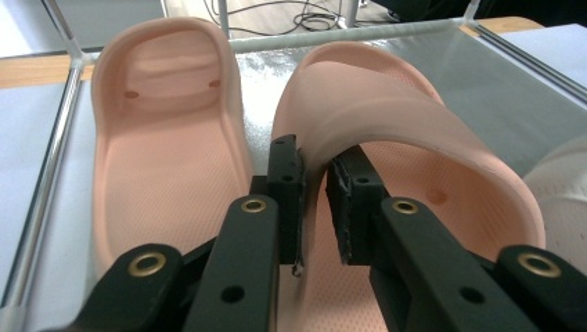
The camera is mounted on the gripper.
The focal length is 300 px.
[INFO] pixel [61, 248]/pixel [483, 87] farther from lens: Pixel [483, 87]
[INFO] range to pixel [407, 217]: 2.8 inches
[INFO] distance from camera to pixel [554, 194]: 4.9 inches
